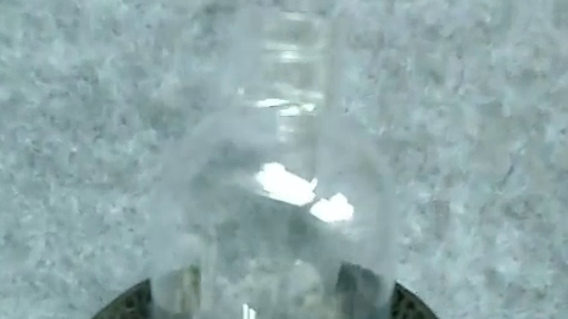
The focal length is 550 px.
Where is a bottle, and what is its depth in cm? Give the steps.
Position in the image: (274, 228)
Edges: (152, 240), (393, 240)
Span in the image = 393 - 152 = 241 px
Physical span ≈ 5.3 cm
Distance = focal length * physical span / span in the image = 550 * 5.3 / 241 = 12.1 cm
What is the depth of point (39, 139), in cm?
12.1
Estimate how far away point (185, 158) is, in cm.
11.9
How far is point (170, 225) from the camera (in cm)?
11.8
